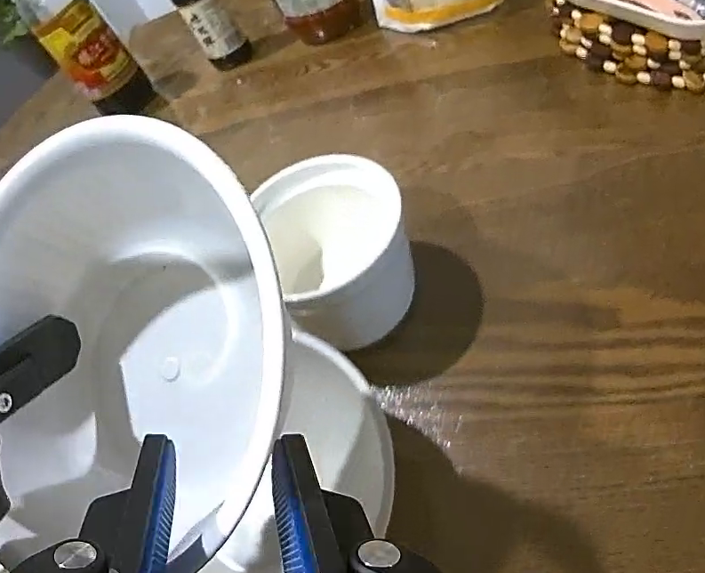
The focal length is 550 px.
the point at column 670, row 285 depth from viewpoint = 24 centimetres.
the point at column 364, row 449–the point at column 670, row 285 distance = 18 centimetres.
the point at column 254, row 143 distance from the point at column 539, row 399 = 28 centimetres.
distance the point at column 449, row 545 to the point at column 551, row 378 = 9 centimetres.
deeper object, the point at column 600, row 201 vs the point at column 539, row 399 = The point at column 600, row 201.
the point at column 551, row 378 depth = 24 centimetres.
